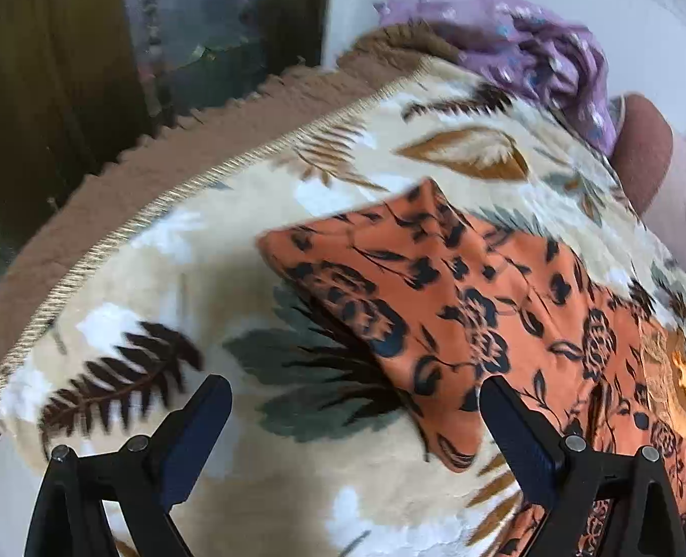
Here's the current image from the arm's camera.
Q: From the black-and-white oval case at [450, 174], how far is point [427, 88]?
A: This image doesn't seem to have a black-and-white oval case in it.
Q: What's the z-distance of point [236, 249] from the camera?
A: About 22.0 cm.
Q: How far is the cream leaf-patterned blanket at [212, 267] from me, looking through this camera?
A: About 20.9 cm from the camera.
